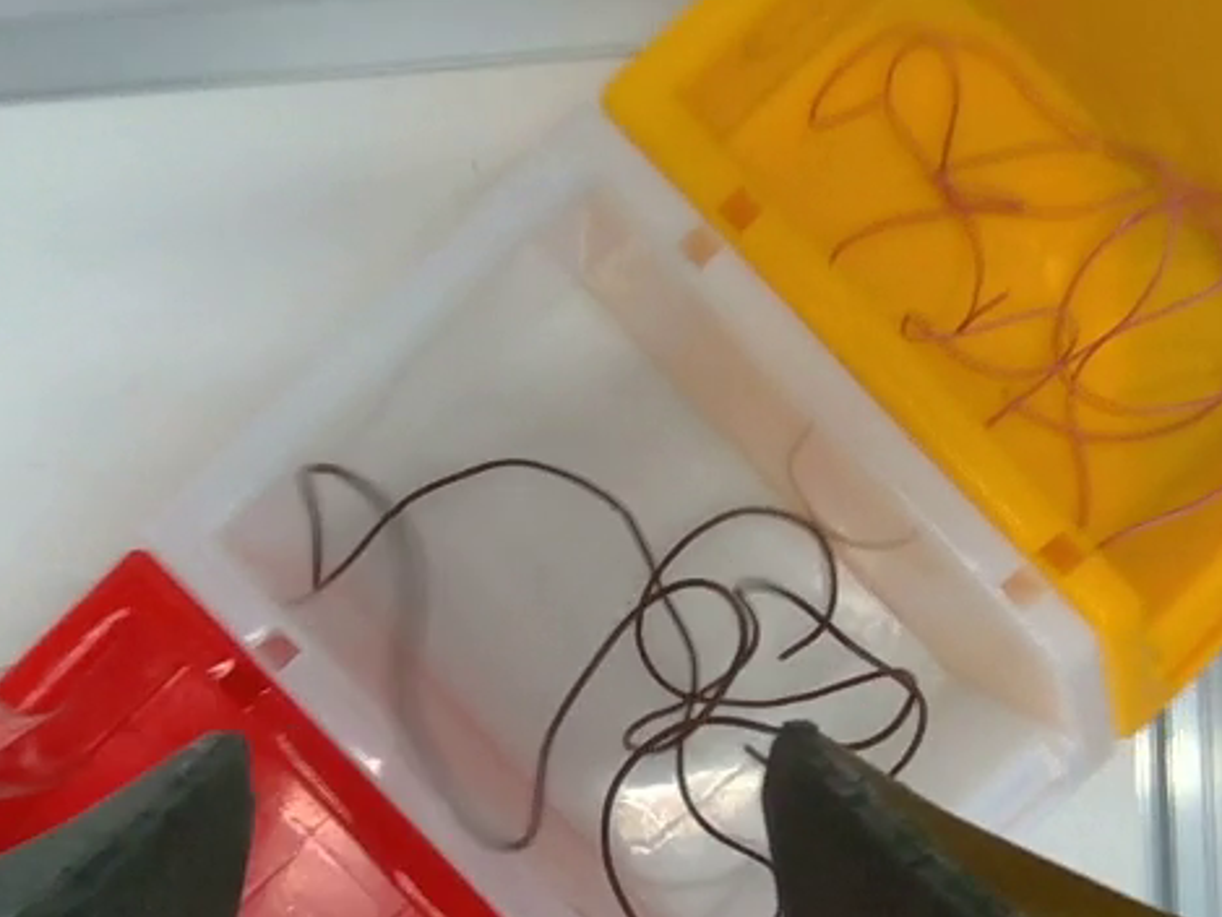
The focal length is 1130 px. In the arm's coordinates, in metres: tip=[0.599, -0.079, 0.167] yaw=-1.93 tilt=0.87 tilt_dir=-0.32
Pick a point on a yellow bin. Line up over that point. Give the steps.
Yellow bin: pixel (1155, 214)
Where the gripper would land: (537, 678)
Error right in the picture ≈ 0.156 m
Error up in the picture ≈ 0.116 m
Picture right, in the arm's axes = (cos(yaw), sin(yaw)) = (cos(-1.93), sin(-1.93)) = (-0.352, -0.936)
Picture up, in the arm's axes = (-sin(yaw), cos(yaw)) = (0.936, -0.352)
Move = error right * picture right + error up * picture up = 0.156 * (-0.352, -0.936) + 0.116 * (0.936, -0.352) = (0.054, -0.187) m
Target = tip + move = (0.599, -0.079) + (0.054, -0.187) = (0.653, -0.266) m
Length of the move = sqrt(0.054^2 + (-0.187)^2) = 0.195 m
Already lined up (within 0.02 m)? 0.195 >= 0.02, so no
